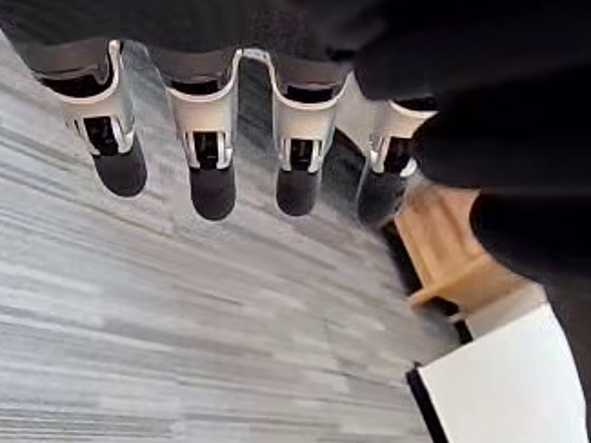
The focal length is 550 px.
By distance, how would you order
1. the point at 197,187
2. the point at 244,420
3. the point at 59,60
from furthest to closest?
the point at 244,420
the point at 197,187
the point at 59,60

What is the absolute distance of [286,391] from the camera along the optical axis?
1.274m

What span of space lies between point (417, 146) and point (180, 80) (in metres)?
0.089

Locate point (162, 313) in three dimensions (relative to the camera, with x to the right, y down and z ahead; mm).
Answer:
(-273, 190, 1131)

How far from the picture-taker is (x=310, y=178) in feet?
0.573

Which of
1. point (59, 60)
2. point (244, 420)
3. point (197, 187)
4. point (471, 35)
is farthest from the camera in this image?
point (244, 420)

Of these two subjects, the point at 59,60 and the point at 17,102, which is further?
the point at 17,102

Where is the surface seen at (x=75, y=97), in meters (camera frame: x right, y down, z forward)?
(-0.051, -0.028, 0.136)

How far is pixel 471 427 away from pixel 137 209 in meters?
1.172

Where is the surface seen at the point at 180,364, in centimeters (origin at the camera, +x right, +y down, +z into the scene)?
(-22.8, 28.3, 107.9)

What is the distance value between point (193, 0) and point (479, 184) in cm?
4.5

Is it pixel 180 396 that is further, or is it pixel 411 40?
pixel 180 396

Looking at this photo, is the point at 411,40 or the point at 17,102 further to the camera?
the point at 17,102

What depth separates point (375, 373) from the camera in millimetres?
1657

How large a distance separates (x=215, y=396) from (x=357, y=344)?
689 millimetres

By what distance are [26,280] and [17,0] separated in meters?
0.966

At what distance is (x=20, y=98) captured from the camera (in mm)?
1226

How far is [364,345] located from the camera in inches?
67.20

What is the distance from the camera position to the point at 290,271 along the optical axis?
1645 mm

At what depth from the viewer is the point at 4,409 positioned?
0.779 metres

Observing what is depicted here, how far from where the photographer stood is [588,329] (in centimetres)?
6.3

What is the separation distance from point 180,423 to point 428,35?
103.5 cm

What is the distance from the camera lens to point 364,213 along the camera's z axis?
0.177 m
